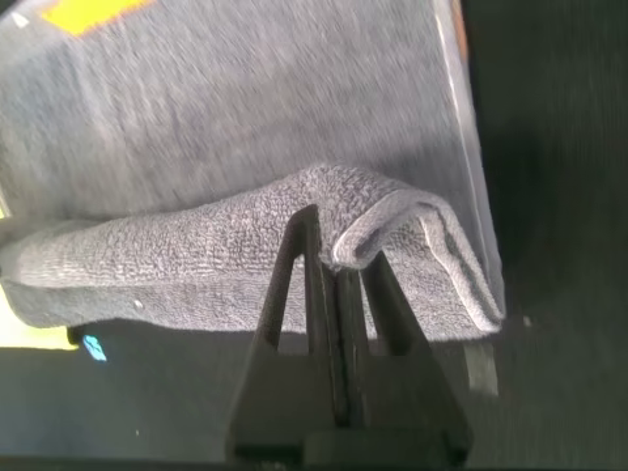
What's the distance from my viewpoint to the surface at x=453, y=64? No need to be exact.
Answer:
About 17 centimetres.
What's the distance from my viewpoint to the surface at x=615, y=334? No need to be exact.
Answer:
About 19 centimetres.
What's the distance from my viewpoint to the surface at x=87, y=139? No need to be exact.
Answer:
About 25 centimetres.
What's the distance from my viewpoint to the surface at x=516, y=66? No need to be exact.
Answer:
About 17 centimetres.
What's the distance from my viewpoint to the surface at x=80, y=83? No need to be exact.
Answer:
About 24 centimetres.
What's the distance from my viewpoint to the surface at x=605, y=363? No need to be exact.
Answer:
About 20 centimetres.
